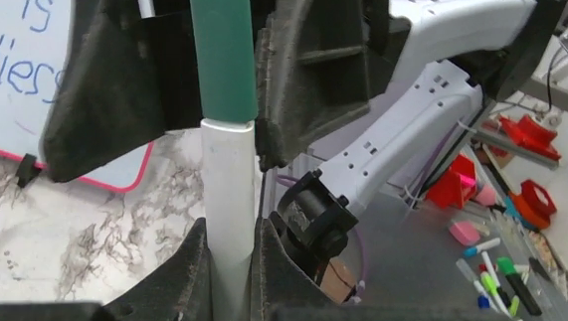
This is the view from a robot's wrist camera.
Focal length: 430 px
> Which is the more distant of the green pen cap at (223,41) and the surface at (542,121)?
The surface at (542,121) is further away.
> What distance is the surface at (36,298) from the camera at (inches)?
Around 16.4 in.
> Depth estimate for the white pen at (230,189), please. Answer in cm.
10.5 cm from the camera.
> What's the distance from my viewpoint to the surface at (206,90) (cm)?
Close to 9.7 cm.
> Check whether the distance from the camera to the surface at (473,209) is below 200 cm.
Yes.
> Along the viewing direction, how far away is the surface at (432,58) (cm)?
It's 37.3 cm away.
